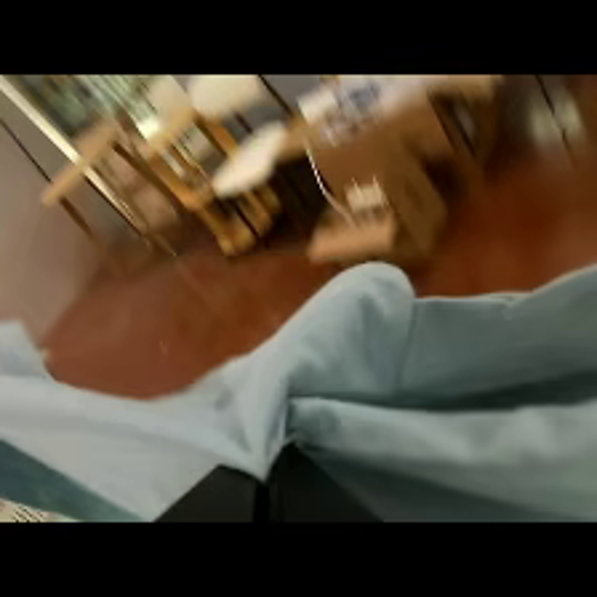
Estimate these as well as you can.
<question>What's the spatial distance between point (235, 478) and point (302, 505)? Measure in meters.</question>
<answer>0.022 meters</answer>
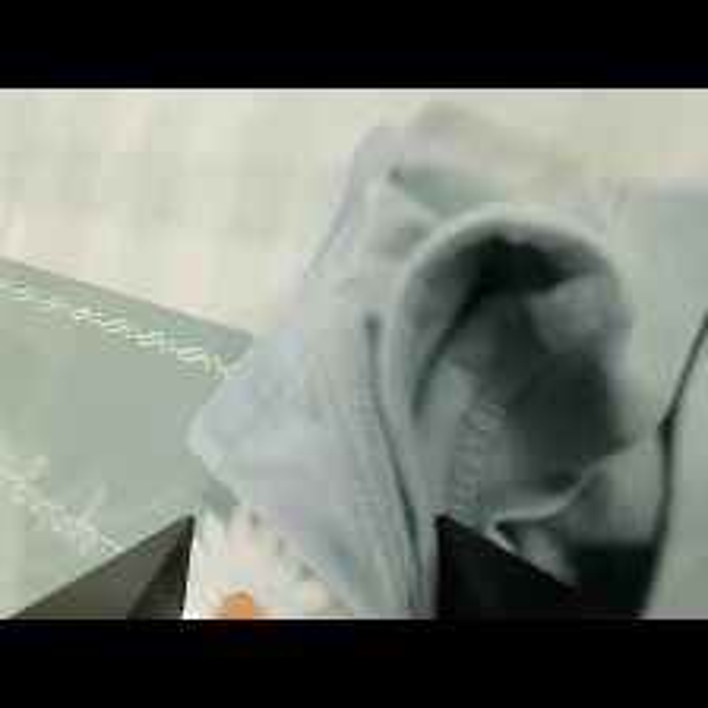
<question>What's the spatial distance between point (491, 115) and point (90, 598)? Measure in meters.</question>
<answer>0.196 meters</answer>
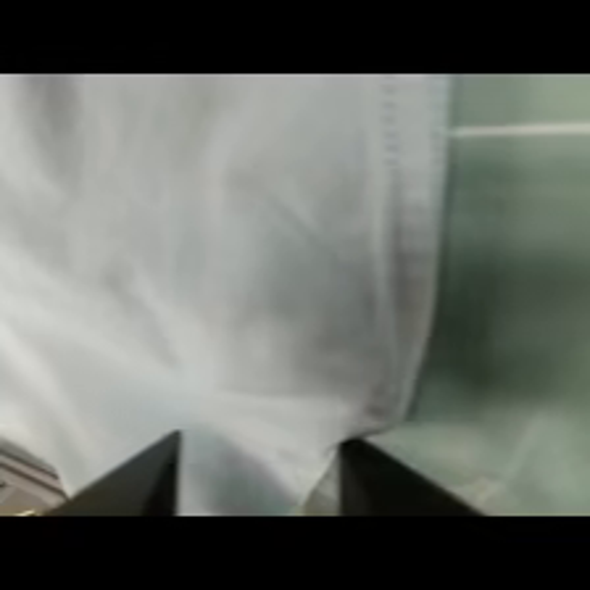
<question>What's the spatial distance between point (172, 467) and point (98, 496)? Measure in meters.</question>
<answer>0.038 meters</answer>
